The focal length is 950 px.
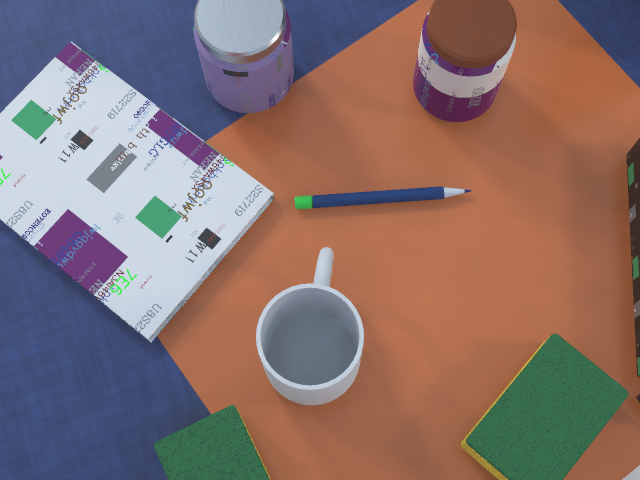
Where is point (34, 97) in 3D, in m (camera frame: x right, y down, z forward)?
(-0.233, -0.116, 0.773)

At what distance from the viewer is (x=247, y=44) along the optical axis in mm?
692

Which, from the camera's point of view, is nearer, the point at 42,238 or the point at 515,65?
the point at 42,238

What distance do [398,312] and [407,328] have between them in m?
0.014

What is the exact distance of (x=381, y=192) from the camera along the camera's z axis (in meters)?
0.750

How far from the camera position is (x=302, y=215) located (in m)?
0.755

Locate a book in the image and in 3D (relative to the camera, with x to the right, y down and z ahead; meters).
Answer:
(119,190), at (-0.158, -0.039, 0.748)

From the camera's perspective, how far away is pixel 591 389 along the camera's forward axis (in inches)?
26.62

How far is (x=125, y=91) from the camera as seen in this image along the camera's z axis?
0.774m

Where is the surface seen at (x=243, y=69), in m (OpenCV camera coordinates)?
(-0.057, -0.127, 0.706)

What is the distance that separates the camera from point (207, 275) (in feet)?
2.425

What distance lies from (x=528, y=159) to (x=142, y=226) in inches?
12.36

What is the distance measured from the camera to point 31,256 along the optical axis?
2.449ft

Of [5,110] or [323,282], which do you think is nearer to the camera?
[323,282]

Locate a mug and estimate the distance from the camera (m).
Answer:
(311,339), 0.720 m

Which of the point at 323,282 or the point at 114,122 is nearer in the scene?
the point at 323,282

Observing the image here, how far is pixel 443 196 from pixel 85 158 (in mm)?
287

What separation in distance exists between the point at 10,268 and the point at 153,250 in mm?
116

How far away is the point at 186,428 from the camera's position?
2.186 feet
